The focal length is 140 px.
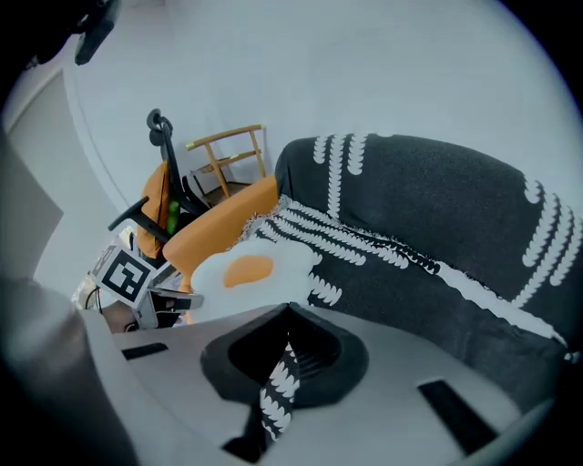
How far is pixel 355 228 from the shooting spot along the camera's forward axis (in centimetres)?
43.7

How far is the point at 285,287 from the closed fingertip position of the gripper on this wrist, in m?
0.19

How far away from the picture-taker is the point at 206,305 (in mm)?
238

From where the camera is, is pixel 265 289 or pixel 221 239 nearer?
pixel 265 289

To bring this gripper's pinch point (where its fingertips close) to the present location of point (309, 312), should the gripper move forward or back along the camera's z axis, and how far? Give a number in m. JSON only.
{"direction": "back", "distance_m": 0.018}

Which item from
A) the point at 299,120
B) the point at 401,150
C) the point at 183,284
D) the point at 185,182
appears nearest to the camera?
the point at 401,150

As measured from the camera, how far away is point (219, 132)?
0.88 meters

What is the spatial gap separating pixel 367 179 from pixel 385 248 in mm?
201

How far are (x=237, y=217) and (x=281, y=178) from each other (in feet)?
0.80

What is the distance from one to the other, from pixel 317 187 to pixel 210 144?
1069 mm

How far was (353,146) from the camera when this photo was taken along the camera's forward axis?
12.85 inches

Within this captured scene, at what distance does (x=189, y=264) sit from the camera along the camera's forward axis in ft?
1.42

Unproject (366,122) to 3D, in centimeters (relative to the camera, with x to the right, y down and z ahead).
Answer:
(21.3, -32.6, 29.4)

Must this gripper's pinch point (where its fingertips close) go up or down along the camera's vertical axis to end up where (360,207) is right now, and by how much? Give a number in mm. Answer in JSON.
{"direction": "up", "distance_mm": 142}

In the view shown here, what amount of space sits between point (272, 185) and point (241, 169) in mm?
627

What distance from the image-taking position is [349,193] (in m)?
0.39

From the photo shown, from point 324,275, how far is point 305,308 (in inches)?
10.04

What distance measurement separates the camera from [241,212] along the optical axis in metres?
0.50

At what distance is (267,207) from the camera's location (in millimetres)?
565

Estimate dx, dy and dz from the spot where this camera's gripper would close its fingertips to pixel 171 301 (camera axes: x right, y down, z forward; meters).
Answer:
(-0.174, 0.045, 0.052)

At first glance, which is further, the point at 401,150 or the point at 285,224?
the point at 285,224

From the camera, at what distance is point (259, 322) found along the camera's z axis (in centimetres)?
7.4

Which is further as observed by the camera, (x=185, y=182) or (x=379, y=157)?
(x=185, y=182)

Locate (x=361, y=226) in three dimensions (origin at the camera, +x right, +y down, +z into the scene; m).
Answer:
(0.224, -0.036, 0.413)

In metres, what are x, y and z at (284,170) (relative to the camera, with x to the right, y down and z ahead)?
(-0.027, -0.279, 0.542)

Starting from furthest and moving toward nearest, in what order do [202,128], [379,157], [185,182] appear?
[202,128] → [185,182] → [379,157]

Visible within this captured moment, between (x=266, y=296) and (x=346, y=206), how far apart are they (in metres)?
0.35
